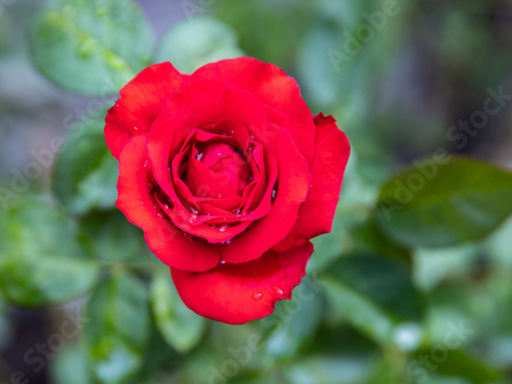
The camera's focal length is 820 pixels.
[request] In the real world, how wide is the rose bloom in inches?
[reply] My estimate is 3.1 inches.
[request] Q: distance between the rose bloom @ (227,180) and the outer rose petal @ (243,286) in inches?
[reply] It comes to 1.2 inches.
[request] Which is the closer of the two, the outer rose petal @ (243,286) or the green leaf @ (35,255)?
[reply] That's the outer rose petal.
